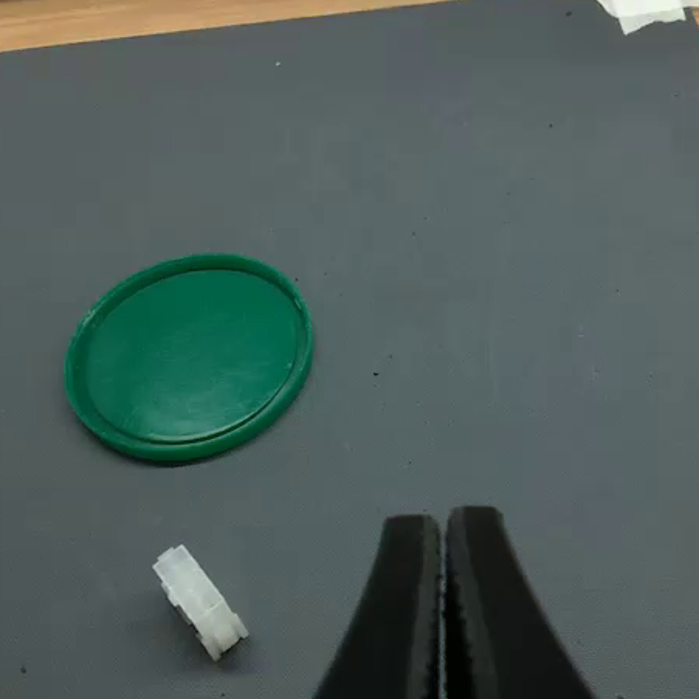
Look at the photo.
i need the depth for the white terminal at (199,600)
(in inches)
I'd estimate 10.1 in.
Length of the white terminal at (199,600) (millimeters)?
Approximately 32 mm.
